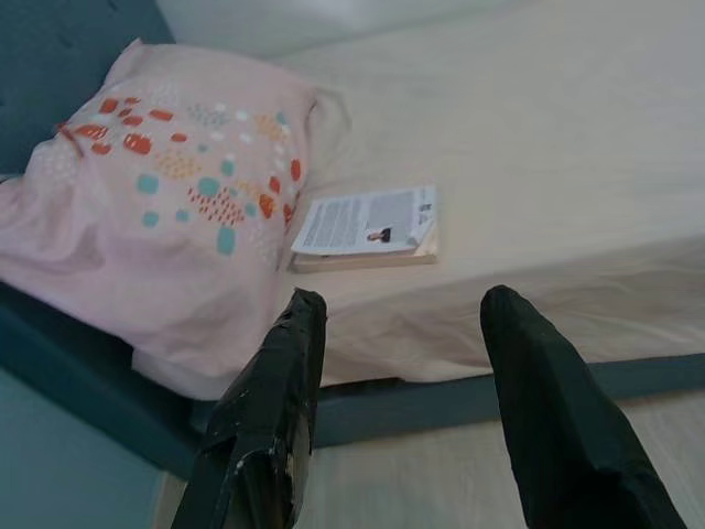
The spot at pixel (484, 462) has a depth from the camera of seventy-nine centimetres.
The distance between the lens and the spot at pixel (426, 428) is eighty-three centimetres.
Measured from the camera, the spot at pixel (358, 481) is eighty-two centimetres away.
Checking the spot at pixel (573, 53) against the spot at pixel (240, 215), the farther from the camera turns out to be the spot at pixel (573, 53).
The range from the camera to the spot at pixel (192, 50) is eighty-four centimetres.
Judging by eye, the spot at pixel (285, 248) is sixty-six centimetres from the camera.
The Euclidean distance from the spot at pixel (285, 248) to the spot at pixel (240, 215) measures ten centimetres.
